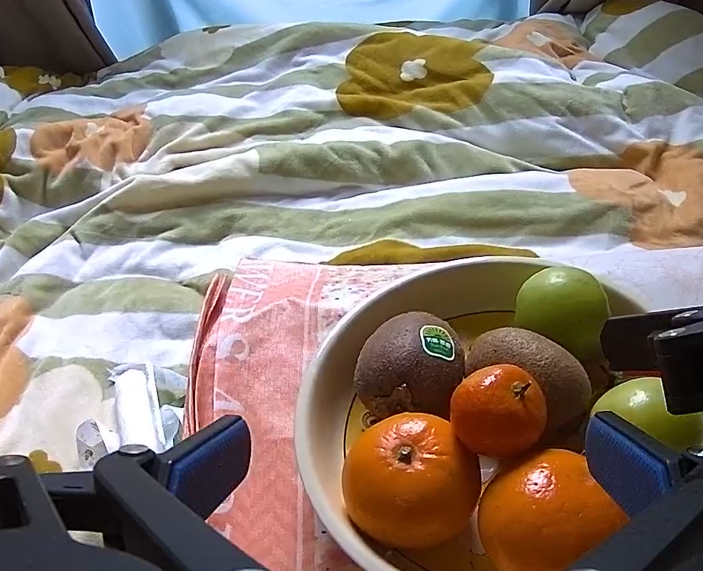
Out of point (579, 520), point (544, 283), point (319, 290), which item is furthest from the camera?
point (319, 290)

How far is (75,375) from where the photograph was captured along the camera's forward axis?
586mm

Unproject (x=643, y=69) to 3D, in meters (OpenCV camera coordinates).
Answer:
(0.566, -0.433, 0.957)

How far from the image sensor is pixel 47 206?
0.83 metres

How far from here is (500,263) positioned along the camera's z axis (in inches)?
12.18

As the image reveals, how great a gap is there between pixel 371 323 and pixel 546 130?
1.929 feet

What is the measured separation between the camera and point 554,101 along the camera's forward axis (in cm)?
77.6

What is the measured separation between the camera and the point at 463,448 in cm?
21.7

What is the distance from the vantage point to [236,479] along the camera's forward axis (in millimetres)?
137

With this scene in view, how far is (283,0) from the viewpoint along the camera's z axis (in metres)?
1.33

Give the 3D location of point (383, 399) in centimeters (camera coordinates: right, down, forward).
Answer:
(1.4, 5.1, 25.3)

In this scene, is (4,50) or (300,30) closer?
(300,30)

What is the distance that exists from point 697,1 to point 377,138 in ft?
3.30

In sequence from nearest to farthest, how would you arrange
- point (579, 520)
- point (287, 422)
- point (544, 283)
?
point (579, 520), point (544, 283), point (287, 422)

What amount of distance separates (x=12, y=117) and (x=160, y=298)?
0.68 m

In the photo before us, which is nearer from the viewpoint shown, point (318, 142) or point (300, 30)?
point (318, 142)

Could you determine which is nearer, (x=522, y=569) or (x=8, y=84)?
(x=522, y=569)

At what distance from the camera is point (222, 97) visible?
0.96 metres

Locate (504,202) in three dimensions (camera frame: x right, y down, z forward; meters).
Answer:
(0.184, -0.102, 0.669)

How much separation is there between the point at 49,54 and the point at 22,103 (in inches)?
11.63

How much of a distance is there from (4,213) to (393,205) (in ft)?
2.05

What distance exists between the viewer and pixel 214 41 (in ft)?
3.67

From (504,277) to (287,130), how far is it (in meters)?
0.64
